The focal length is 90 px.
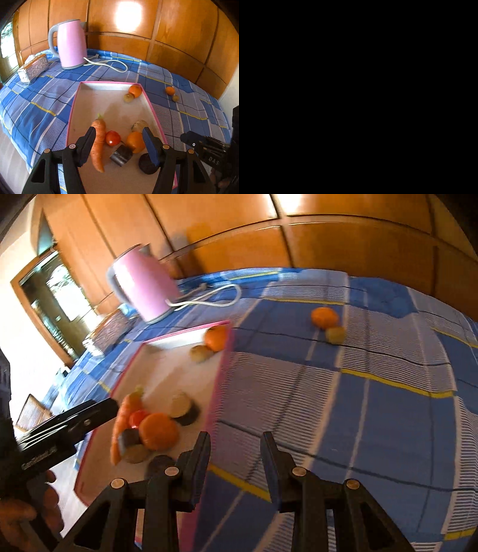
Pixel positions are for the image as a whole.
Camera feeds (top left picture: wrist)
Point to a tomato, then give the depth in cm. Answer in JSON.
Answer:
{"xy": [112, 137], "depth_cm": 15.9}

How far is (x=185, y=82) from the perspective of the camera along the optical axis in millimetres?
404

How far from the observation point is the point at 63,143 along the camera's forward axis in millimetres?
157

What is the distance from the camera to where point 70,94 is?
10.01 inches

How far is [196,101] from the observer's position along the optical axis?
1.038 ft

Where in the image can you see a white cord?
(110, 66)

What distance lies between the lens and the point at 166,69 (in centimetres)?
43.7

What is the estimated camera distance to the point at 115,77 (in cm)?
34.6

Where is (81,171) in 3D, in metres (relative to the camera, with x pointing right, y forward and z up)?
(-0.067, 0.123, -0.122)

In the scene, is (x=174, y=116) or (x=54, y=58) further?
(x=54, y=58)

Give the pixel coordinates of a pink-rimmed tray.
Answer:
(151, 102)

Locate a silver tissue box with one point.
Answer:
(33, 68)

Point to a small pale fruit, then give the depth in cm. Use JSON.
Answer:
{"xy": [128, 97], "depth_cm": 24.5}

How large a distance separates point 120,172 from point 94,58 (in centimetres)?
53.5

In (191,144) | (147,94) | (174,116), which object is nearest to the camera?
(191,144)

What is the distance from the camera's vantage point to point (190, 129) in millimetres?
220

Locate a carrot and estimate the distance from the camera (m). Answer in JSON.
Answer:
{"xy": [97, 143], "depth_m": 0.146}

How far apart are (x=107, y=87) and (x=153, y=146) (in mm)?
229

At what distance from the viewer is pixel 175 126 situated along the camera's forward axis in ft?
0.737

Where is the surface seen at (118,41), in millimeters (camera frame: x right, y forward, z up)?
(-2, 424, 350)

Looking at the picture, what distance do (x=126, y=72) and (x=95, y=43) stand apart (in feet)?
0.978

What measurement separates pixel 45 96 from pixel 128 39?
47.4 cm

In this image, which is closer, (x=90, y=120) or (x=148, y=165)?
(x=148, y=165)
